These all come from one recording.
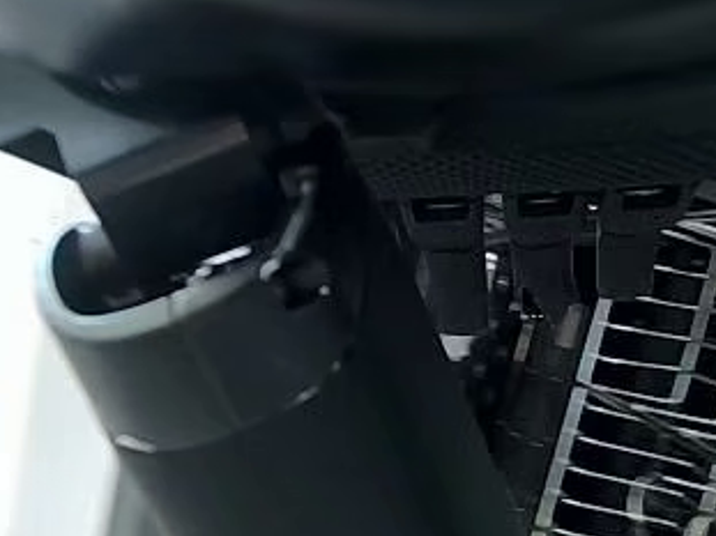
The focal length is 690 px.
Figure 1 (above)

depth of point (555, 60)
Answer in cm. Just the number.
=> 5.2
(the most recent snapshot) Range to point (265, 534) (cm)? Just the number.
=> 6.8
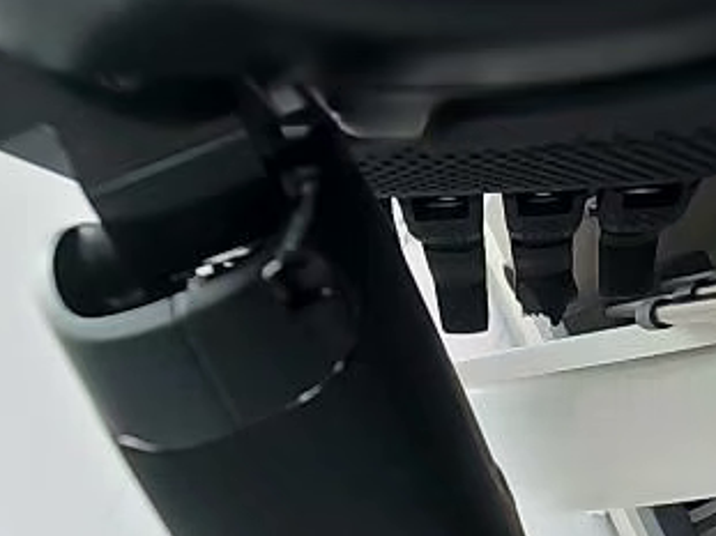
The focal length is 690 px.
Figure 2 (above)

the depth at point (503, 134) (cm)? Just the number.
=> 6.3
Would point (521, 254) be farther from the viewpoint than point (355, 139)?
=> Yes.
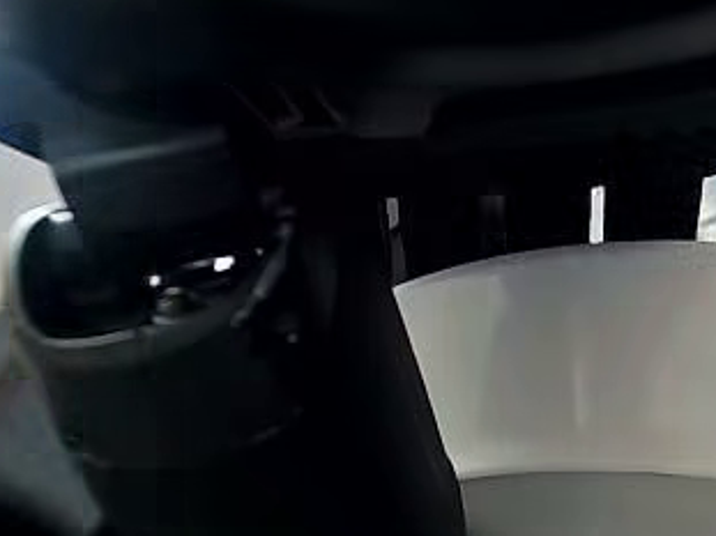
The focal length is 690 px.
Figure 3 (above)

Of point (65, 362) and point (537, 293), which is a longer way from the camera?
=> point (537, 293)
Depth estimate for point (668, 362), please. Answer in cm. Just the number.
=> 8.0
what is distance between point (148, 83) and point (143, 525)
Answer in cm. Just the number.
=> 4.0
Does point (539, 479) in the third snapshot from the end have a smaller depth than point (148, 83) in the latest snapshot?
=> No.
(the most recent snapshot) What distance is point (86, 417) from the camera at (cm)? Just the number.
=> 6.3
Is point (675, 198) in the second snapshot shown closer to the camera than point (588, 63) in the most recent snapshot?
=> No.
